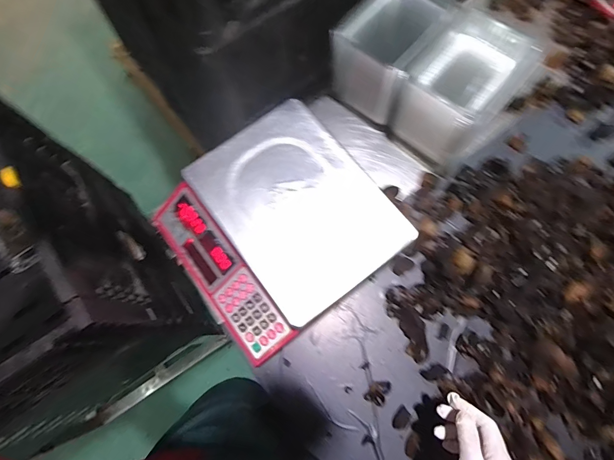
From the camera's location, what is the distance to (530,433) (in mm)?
511

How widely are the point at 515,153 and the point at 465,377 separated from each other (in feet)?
1.331

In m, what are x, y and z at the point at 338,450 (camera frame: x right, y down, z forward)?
(0.046, 0.326, 0.522)

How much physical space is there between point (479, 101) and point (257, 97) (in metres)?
0.356

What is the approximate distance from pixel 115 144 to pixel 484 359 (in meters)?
1.691

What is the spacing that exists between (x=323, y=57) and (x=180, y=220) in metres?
0.379

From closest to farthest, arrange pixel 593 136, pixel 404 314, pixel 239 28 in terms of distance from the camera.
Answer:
pixel 239 28
pixel 404 314
pixel 593 136

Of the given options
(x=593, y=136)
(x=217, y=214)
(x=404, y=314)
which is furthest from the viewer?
(x=593, y=136)

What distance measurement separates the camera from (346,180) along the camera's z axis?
530 mm

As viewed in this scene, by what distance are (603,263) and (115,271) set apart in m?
0.709

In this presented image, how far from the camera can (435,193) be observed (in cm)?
62.6

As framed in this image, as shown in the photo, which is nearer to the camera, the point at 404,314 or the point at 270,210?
the point at 270,210

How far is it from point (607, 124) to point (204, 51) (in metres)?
0.690

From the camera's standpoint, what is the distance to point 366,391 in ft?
1.779

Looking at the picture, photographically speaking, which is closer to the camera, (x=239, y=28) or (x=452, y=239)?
(x=239, y=28)

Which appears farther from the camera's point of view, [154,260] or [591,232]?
[154,260]

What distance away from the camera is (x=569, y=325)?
1.660 feet

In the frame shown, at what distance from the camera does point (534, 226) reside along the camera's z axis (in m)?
0.560

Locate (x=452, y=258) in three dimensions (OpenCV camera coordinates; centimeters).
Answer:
(22.8, 4.6, 56.0)

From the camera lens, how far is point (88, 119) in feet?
5.194

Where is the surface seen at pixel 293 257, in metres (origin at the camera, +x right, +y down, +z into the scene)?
(-0.020, 0.041, 0.517)

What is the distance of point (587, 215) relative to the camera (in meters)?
0.531

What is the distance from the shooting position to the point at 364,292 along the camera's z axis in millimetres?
588
